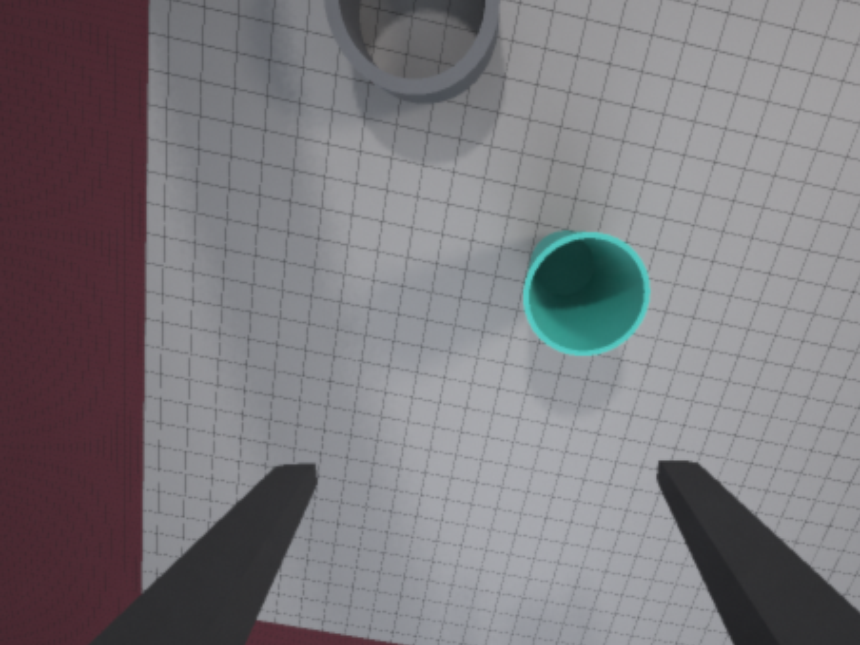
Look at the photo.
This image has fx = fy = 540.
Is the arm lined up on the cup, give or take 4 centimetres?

no

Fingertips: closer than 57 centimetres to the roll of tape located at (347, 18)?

yes

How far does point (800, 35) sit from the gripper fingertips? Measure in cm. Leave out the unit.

35.8

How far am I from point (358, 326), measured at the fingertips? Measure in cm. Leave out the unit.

29.6

